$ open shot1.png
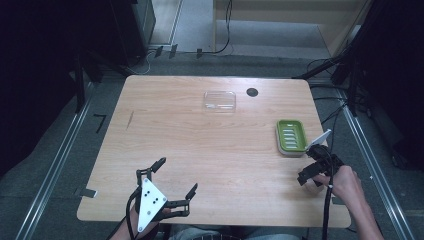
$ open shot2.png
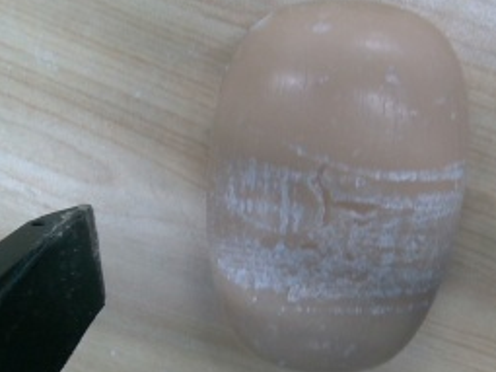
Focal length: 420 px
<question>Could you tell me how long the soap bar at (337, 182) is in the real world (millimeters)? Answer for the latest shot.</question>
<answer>82</answer>
